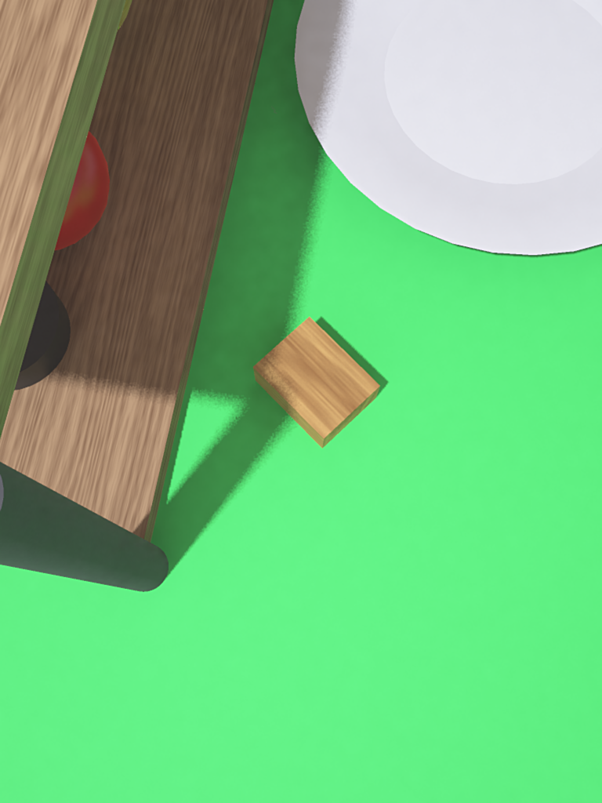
In this picture, how far from the camera is the block seen at (316, 382)?
Options: 36.5 centimetres | 5.4 centimetres | 19.3 centimetres | 10.2 centimetres
=> 36.5 centimetres
For my depth test, please say which of the surface at (28, 55) and the surface at (73, 277) is the farther object.
Options: the surface at (28, 55) | the surface at (73, 277)
=> the surface at (73, 277)
Is the surface at (294, 544) nearer than 60 centimetres to the camera or not?
Options: Yes | No
=> Yes
Which is farther away in this picture, the surface at (121, 421) or the surface at (435, 1)?
Options: the surface at (121, 421) | the surface at (435, 1)
=> the surface at (435, 1)
Give me the depth of the surface at (220, 397).
Options: 58.2 centimetres | 25.4 centimetres | 38.5 centimetres
=> 38.5 centimetres
How far does the camera sit from the surface at (151, 498)?
Options: 35.5 centimetres | 55.3 centimetres
=> 35.5 centimetres
